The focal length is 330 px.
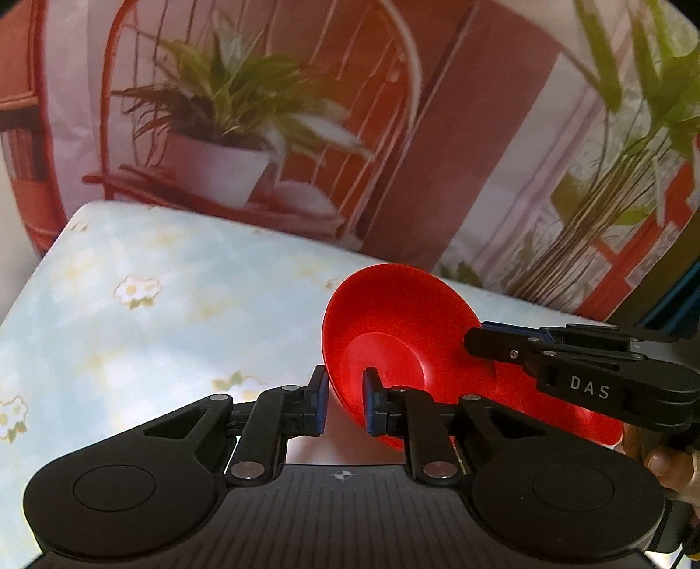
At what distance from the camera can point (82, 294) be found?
22.7cm

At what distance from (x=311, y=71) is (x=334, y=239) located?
227 millimetres

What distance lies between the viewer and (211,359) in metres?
0.23

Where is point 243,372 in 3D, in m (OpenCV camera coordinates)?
(-0.076, 0.060, 0.236)

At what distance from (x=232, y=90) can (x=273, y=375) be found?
0.30m

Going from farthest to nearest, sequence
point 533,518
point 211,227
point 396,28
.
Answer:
1. point 211,227
2. point 396,28
3. point 533,518

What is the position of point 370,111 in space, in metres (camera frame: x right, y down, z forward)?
(0.029, -0.191, 0.306)

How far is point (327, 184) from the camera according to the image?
380mm

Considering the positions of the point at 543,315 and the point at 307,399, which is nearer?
the point at 307,399

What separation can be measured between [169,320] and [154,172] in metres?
0.26

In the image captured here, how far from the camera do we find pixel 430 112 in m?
0.30

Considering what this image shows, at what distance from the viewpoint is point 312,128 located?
1.071ft

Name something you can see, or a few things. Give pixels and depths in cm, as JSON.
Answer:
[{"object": "floral tablecloth", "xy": [131, 307], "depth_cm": 23.9}, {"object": "red bowl", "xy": [394, 333], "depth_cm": 21.9}]

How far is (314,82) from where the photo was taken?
0.939 feet

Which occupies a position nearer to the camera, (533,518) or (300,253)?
(533,518)

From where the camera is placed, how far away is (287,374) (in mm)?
247

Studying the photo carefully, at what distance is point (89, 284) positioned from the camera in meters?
0.24

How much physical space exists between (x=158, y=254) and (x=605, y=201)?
54.9 centimetres
